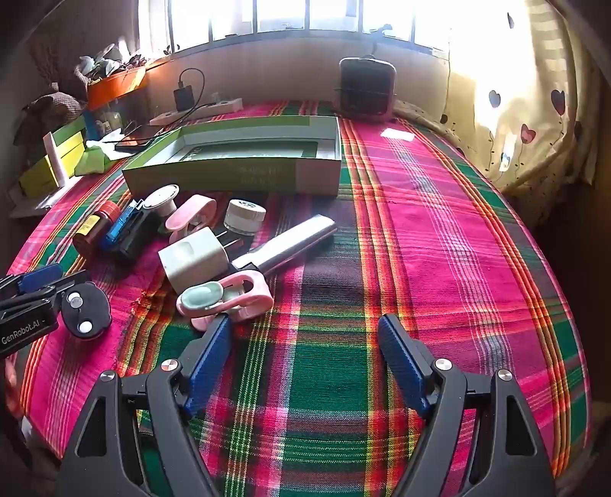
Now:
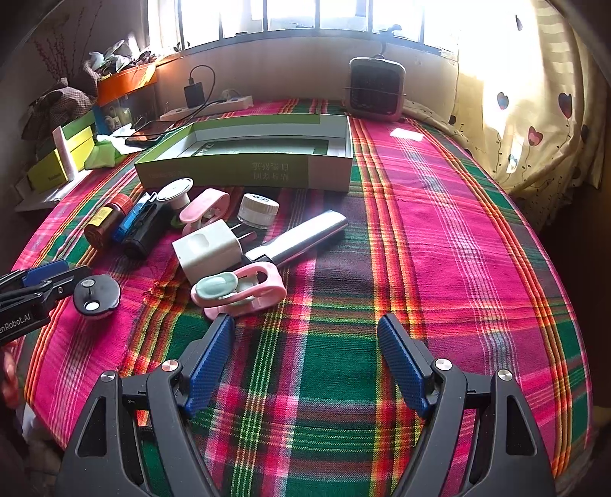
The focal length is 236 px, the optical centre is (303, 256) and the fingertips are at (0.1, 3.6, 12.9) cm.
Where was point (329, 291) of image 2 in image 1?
[318, 299]
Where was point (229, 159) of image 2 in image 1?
[217, 164]
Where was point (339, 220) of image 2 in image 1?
[327, 224]
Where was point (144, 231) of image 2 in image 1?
[131, 239]
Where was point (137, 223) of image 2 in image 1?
[124, 232]
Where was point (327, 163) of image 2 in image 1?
[316, 166]
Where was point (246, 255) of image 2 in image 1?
[232, 264]
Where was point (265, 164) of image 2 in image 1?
[252, 168]
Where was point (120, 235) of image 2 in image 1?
[108, 243]
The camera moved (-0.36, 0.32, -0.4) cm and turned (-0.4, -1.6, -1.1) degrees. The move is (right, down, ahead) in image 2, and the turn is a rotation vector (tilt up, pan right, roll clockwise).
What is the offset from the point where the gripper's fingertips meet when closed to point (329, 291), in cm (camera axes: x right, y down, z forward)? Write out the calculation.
In image 1: (318, 299)
Lens distortion: small
Without the rotation = (318, 299) rotated by (0.4, 1.6, 1.1) degrees = (324, 298)
Parallax in y = 298 - 291 = 7 px, too small to triangulate
Estimated depth ≈ 13.9 cm
Right of the camera = (x - centre x) * depth / focal length = (329 - 303) * 13.9 / 236 = 1.5 cm
Down from the camera = (y - centre y) * depth / focal length = (291 - 256) * 13.9 / 236 = 2.1 cm
Offset = (right, down, depth) - fingertips = (1.5, 2.1, 13.9) - (0.1, 3.6, 12.9) = (1.4, -1.5, 1.0) cm
Between the fingers? maybe
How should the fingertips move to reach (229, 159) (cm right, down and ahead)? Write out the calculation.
In image 1: (217, 164)
Lens distortion: too large to triangulate
Estimated depth ≈ 19.7 cm
Right of the camera ≈ -6.9 cm
Down from the camera ≈ -8.9 cm
Offset = (right, down, depth) - fingertips = (-6.9, -8.9, 19.7) - (0.1, 3.6, 12.9) = (-7.0, -12.5, 6.8) cm
Between the fingers? no
